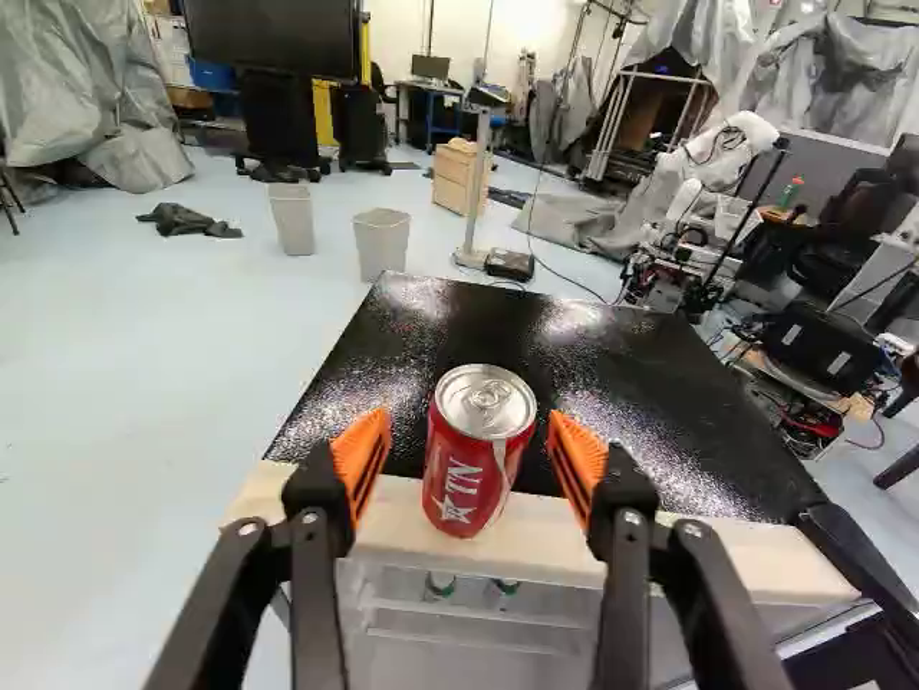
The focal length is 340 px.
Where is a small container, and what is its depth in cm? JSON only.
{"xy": [292, 207], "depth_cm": 208.5}
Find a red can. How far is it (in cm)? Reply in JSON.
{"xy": [480, 463], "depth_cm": 18.4}
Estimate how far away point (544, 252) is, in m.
2.915
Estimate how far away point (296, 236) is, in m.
2.193
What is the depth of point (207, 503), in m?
0.973
